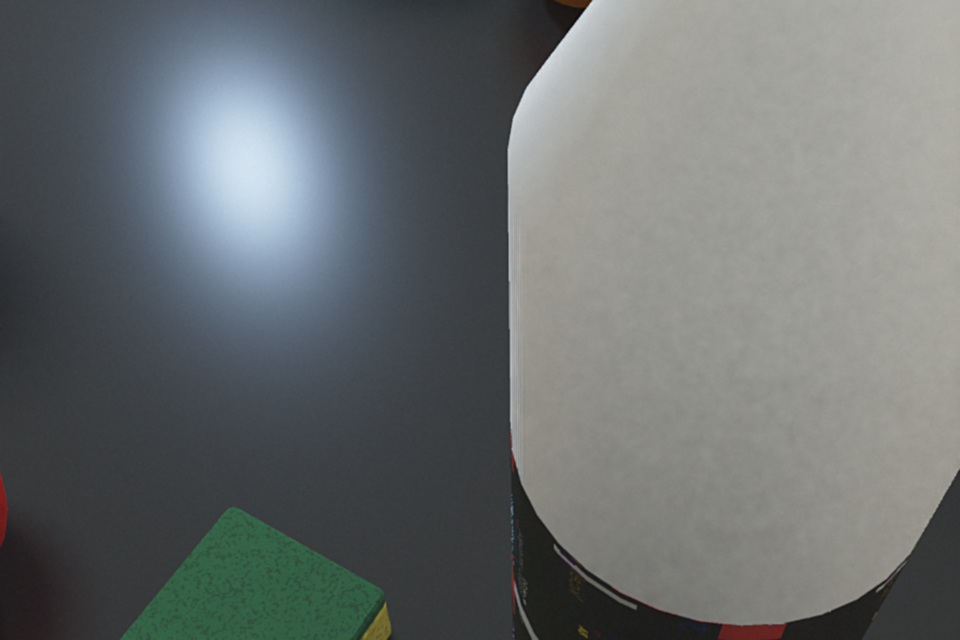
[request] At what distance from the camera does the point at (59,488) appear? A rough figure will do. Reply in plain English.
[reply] It's roughly 42 centimeters from the lens.
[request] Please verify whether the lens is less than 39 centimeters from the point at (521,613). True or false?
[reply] True
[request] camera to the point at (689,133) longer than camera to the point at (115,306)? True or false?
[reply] False
